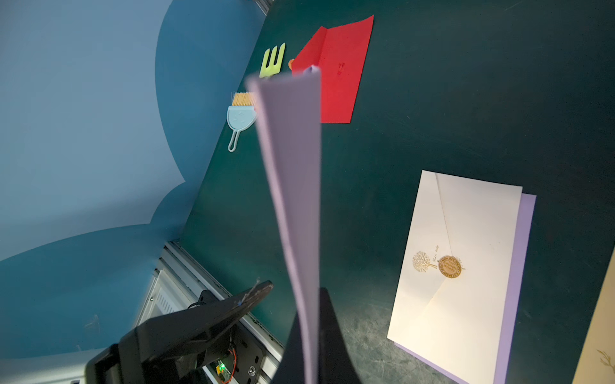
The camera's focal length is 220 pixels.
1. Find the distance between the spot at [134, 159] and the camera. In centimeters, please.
Relative to the camera, the spot at [134, 159] sits at a depth of 49.9cm.
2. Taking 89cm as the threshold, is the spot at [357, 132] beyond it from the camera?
No
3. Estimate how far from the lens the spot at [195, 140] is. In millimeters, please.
The spot at [195, 140] lies at roughly 588mm from the camera.
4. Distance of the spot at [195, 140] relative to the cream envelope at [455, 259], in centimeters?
The vector from the cream envelope at [455, 259] to the spot at [195, 140] has a length of 61.8cm.
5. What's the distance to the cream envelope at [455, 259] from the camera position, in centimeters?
The cream envelope at [455, 259] is at a depth of 28.0cm.
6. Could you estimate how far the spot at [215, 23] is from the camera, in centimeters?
Seen from the camera, the spot at [215, 23] lies at a depth of 55.6cm.
